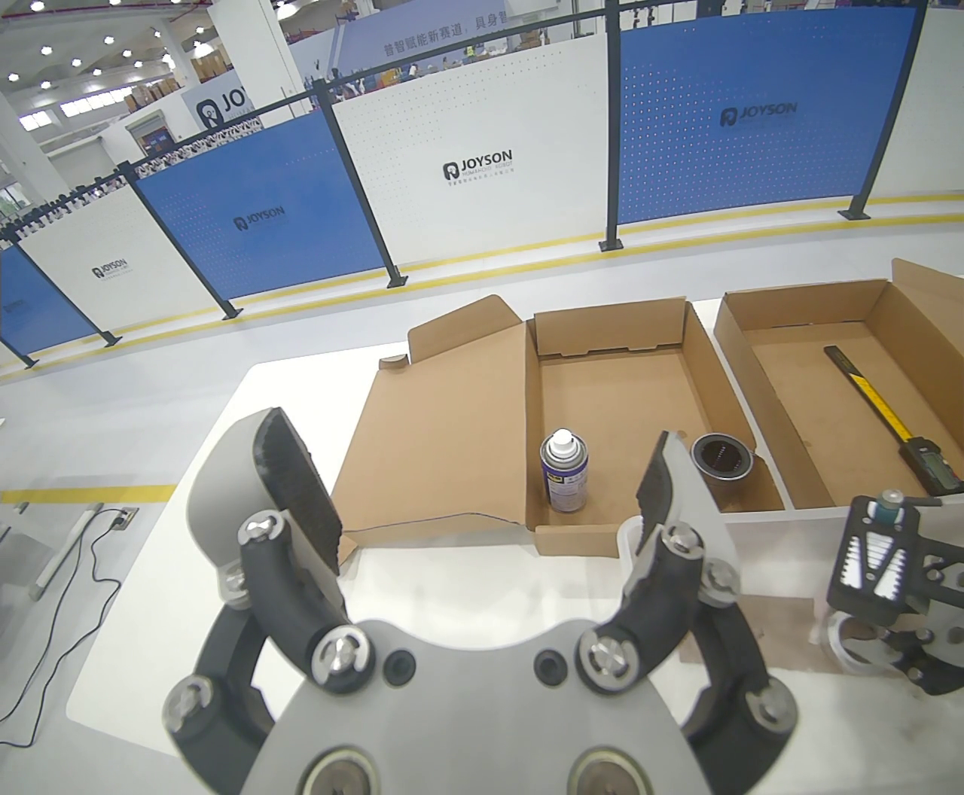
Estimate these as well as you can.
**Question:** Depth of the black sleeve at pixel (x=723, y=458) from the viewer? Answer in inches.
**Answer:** 13 in.

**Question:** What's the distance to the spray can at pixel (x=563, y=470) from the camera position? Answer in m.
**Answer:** Roughly 0.32 m from the viewpoint.

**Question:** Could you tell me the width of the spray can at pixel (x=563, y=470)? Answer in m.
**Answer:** It's about 0.04 m across.

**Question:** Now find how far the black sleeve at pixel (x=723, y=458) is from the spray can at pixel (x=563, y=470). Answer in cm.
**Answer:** Best guess: 15 cm.

